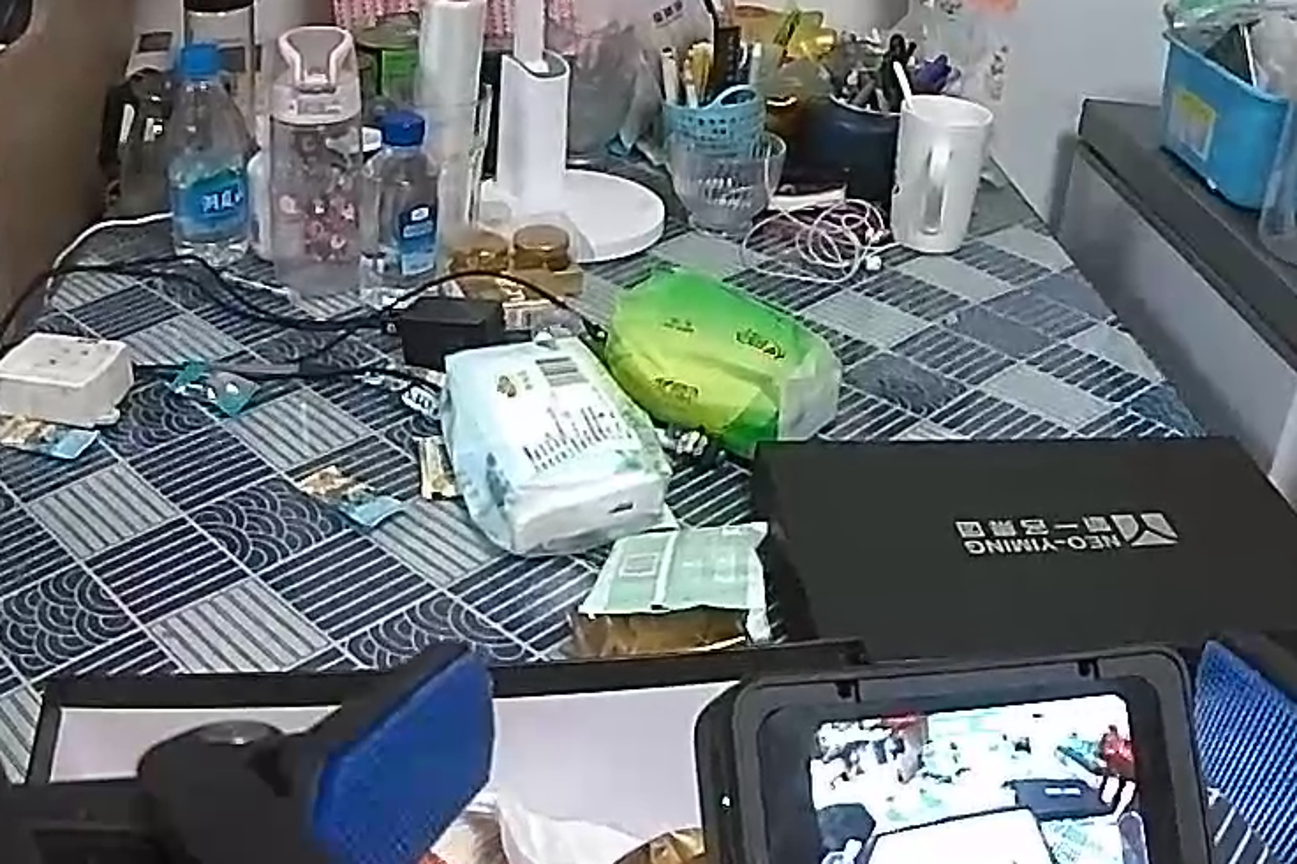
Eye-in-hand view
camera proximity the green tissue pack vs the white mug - the green tissue pack
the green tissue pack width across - 8.8 cm
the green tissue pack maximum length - 15.1 cm
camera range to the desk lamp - 108.4 cm
